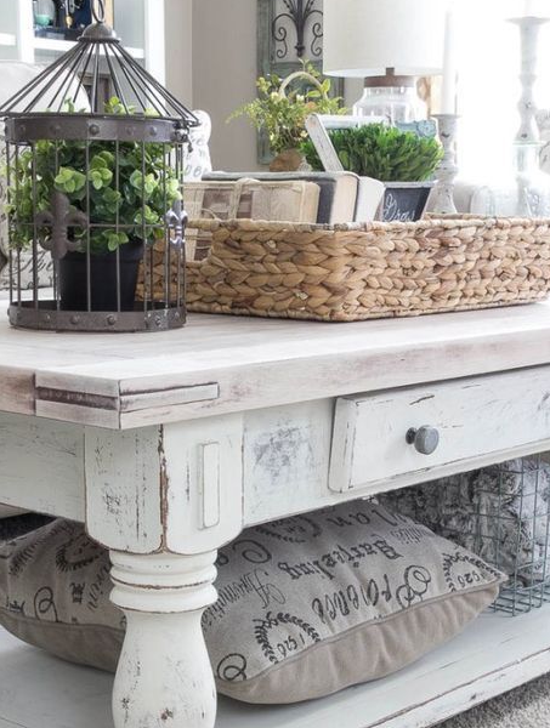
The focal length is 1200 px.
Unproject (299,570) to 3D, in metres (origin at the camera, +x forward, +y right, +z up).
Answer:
(1.21, 0.02, -0.21)

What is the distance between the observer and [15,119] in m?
1.11

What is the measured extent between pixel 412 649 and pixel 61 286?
0.51 m

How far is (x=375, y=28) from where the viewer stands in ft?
8.99

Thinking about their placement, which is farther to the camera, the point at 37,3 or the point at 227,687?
the point at 37,3

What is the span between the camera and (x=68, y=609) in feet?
3.91

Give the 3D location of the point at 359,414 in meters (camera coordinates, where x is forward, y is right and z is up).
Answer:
(1.00, 0.07, -0.04)

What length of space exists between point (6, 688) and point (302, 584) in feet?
1.01

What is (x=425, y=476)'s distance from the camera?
1079 millimetres

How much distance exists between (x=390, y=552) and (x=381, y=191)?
398mm

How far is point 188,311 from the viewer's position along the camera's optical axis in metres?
1.33

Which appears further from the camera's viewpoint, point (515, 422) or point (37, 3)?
point (37, 3)

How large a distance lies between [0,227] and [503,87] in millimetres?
2030

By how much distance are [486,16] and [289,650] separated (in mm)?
3201

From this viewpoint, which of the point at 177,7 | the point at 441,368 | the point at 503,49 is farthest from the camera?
the point at 177,7

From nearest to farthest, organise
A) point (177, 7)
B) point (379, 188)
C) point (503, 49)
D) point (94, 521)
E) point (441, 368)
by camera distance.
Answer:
point (94, 521) → point (441, 368) → point (379, 188) → point (503, 49) → point (177, 7)

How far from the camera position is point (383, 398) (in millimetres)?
1022

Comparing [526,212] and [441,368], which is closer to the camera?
[441,368]

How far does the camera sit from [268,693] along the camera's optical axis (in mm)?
1092

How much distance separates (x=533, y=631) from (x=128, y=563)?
66cm

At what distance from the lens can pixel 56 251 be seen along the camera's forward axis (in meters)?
1.08

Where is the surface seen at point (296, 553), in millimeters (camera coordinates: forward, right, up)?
(1242, 23, -196)

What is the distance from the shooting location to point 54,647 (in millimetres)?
1218
